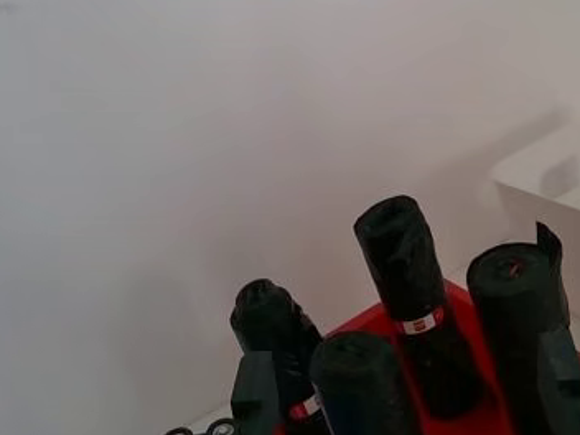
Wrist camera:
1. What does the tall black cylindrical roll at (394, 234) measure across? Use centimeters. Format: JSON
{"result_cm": 3.6}
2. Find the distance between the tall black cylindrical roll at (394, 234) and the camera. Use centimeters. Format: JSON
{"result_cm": 38.9}
